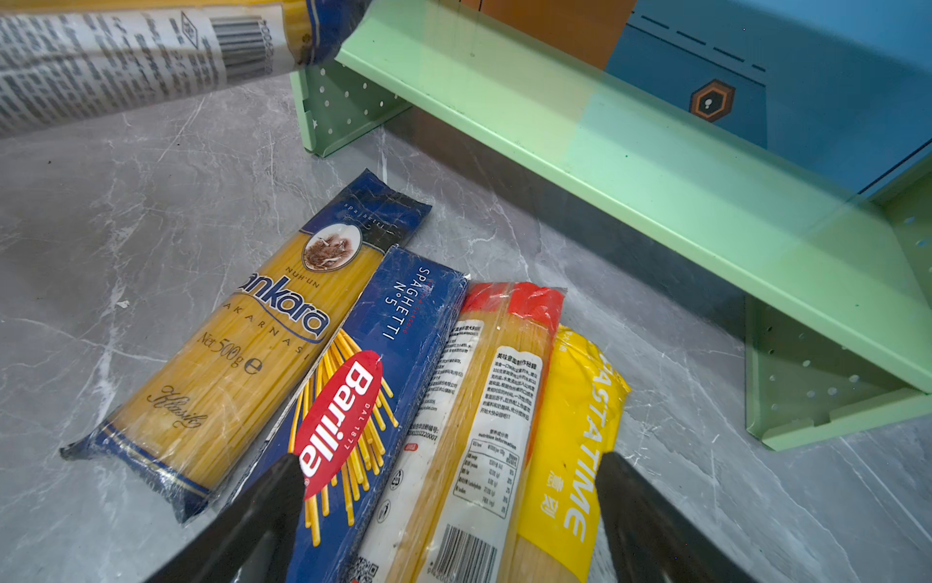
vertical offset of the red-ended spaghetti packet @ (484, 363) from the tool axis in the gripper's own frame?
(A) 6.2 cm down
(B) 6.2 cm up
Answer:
A
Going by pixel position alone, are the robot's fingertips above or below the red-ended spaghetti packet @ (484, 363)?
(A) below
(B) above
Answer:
A
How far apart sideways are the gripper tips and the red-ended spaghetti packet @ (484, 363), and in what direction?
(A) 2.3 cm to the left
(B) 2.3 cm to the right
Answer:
B
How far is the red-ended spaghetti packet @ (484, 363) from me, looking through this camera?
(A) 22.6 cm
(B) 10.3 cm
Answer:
A
